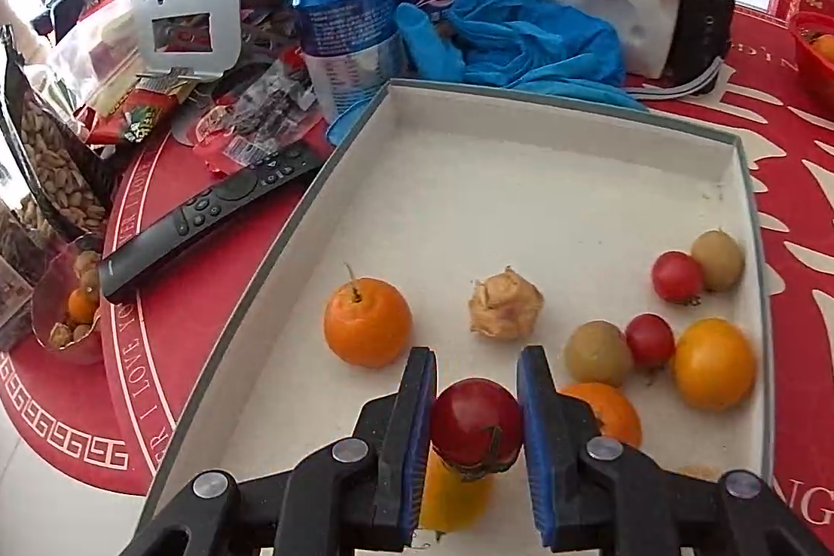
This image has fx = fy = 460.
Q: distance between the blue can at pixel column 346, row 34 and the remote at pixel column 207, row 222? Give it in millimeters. 133 mm
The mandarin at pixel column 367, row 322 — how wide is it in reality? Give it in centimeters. 3.6 cm
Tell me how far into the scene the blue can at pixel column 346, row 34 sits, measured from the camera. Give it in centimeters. 23.7 cm
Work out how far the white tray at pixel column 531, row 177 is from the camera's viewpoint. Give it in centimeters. 25.2 cm
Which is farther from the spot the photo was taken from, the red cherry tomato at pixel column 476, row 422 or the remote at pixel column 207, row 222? the remote
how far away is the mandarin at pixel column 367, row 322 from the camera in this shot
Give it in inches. 6.7 in
